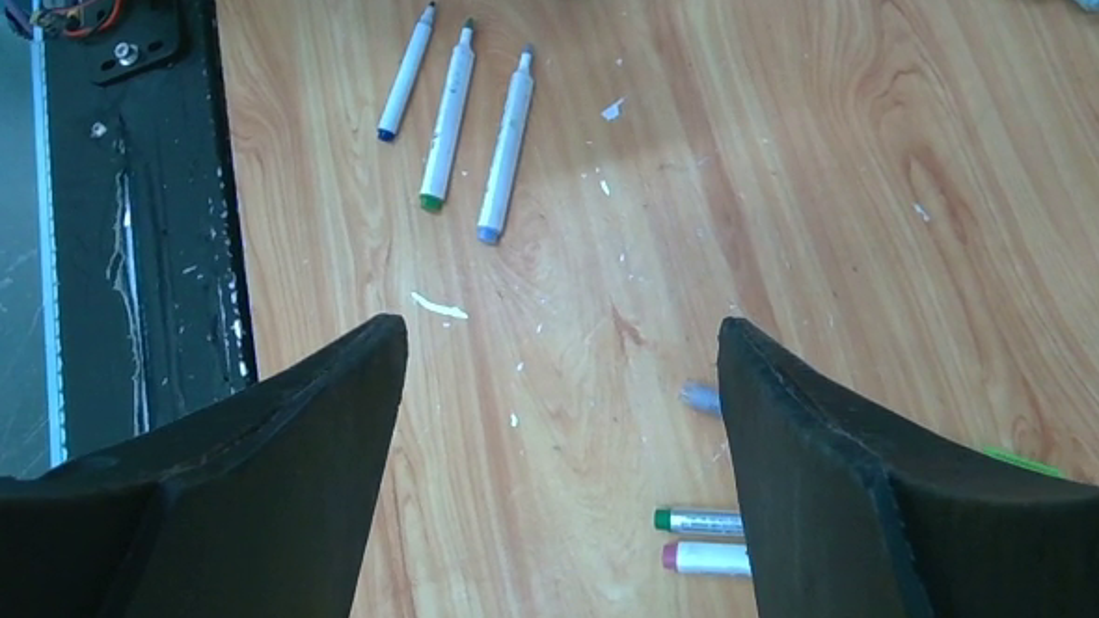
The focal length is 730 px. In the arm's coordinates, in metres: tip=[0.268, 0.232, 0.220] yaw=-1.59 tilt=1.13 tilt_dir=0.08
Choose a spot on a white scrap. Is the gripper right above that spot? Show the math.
White scrap: pixel (442, 309)
Where the gripper would land: (659, 388)
Error right in the picture ~ -0.113 m
Error up in the picture ~ 0.041 m
Picture right, in the arm's axes = (cos(yaw), sin(yaw)) = (cos(-1.59), sin(-1.59)) = (-0.019, -1.000)
Picture up, in the arm's axes = (-sin(yaw), cos(yaw)) = (1.000, -0.019)
Move = error right * picture right + error up * picture up = -0.113 * (-0.019, -1.000) + 0.041 * (1.000, -0.019) = (0.043, 0.112) m
Goal = tip + move = (0.268, 0.232) + (0.043, 0.112) = (0.311, 0.344) m
Length of the move = sqrt(0.043**2 + 0.112**2) = 0.120 m
Lined up (within 0.02 m)? 0.120 >= 0.02, so no
